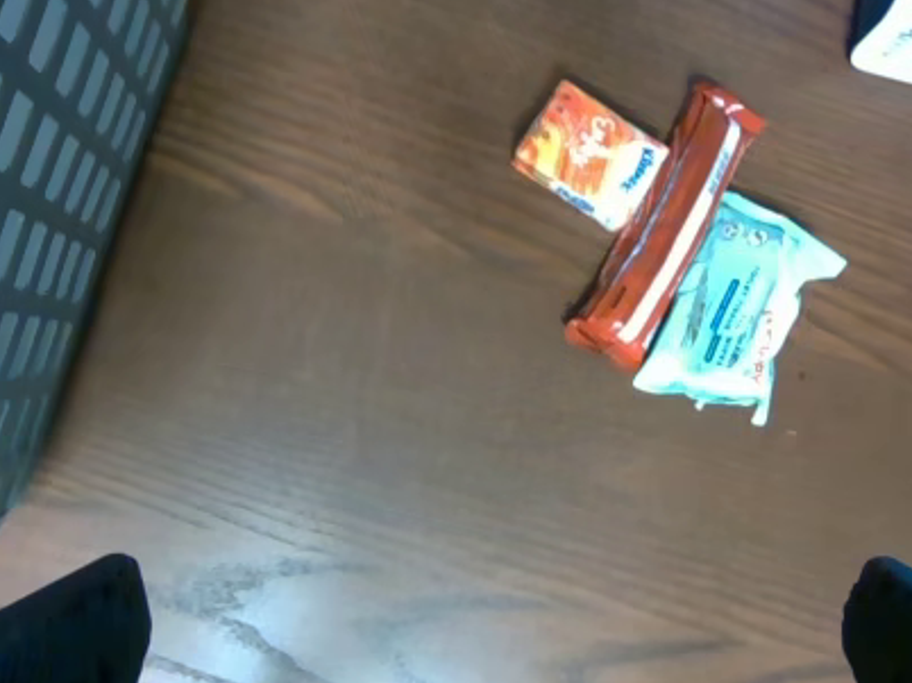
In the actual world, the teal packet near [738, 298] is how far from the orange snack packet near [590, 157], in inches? ~4.6 in
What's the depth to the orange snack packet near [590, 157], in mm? ~417 mm
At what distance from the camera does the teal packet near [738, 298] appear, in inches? ~16.6 in
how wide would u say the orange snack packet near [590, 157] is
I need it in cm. ~7.4 cm
